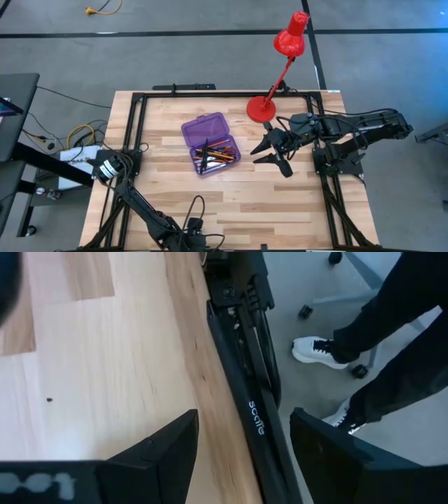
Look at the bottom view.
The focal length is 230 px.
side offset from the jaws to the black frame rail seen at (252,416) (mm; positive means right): 5
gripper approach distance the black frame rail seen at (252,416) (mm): 11
